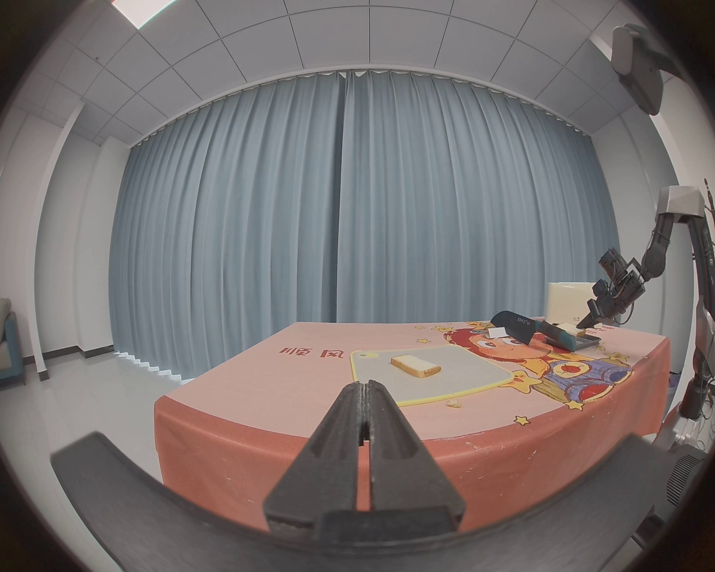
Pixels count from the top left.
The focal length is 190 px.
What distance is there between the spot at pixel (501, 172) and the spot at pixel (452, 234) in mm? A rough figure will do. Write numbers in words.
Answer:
Seven hundred thirty-seven millimetres
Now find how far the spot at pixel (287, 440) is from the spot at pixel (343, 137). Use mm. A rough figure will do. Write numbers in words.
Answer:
One thousand five hundred ninety millimetres
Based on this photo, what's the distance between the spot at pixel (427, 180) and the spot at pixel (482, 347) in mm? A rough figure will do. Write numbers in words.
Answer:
One thousand one hundred ninety-seven millimetres
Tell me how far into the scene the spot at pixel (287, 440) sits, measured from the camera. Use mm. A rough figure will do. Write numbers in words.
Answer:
One hundred fifty-six millimetres
